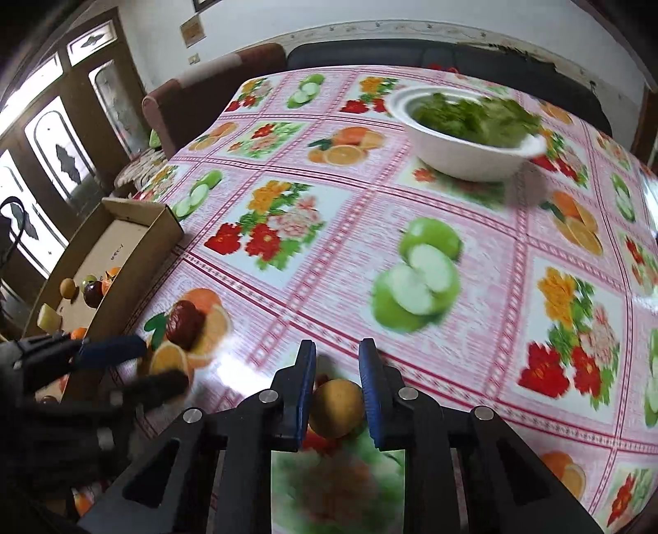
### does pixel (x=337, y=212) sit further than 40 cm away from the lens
no

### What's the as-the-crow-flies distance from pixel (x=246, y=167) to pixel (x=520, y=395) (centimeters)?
31.5 cm

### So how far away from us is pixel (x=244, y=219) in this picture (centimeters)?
20.2 cm

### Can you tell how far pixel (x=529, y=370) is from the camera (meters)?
0.104 m

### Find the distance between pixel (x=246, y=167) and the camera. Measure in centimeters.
25.2 cm

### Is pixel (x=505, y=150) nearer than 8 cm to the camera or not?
no

